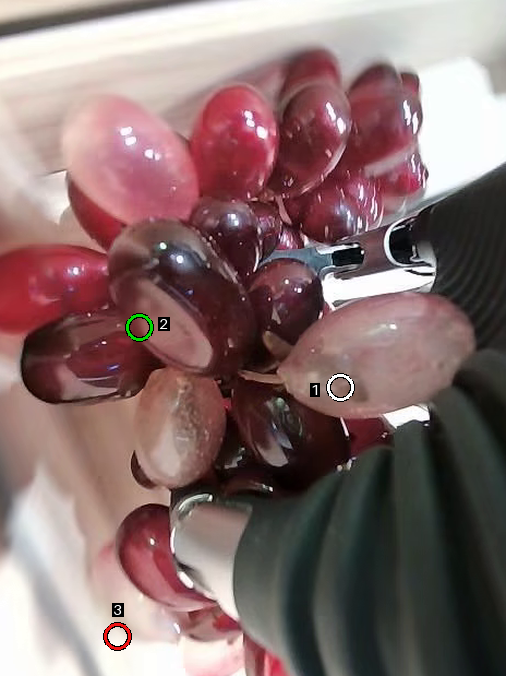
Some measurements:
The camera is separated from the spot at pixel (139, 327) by 7.4 centimetres.
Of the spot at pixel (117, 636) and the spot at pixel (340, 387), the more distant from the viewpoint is the spot at pixel (117, 636).
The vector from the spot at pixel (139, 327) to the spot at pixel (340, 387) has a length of 4.4 centimetres.
